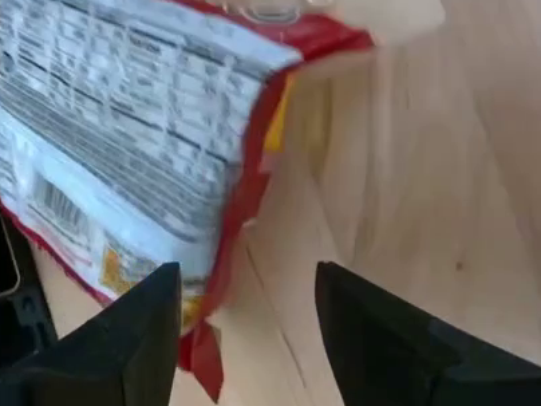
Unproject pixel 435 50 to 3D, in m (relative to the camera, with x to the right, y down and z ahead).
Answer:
(0.041, -0.038, 0.114)

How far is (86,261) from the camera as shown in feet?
0.42

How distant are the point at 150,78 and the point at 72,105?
0.106 ft

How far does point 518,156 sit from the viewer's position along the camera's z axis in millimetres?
111

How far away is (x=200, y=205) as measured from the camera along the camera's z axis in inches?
4.08

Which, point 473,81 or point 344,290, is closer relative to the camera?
point 344,290

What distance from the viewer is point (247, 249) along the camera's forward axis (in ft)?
0.48

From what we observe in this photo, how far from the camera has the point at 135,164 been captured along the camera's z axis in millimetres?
112

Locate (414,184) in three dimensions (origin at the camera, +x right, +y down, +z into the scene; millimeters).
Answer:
(38, -5, 121)

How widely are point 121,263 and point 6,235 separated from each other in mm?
105

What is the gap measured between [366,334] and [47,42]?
123 millimetres

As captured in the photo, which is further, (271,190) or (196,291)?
(271,190)

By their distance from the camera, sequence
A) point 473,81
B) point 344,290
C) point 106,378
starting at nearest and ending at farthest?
point 106,378
point 344,290
point 473,81

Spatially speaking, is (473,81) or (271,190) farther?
(271,190)

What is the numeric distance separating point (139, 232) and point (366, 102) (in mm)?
71

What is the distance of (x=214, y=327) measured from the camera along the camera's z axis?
15.8cm

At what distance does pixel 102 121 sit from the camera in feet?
0.39

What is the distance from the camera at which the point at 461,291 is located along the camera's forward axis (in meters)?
0.12

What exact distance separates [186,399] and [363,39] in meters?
0.14

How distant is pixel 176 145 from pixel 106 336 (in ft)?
0.18

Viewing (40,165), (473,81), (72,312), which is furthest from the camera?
(72,312)

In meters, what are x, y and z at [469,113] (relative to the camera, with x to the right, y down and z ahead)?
(0.048, -0.022, 0.113)

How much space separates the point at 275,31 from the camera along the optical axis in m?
0.10
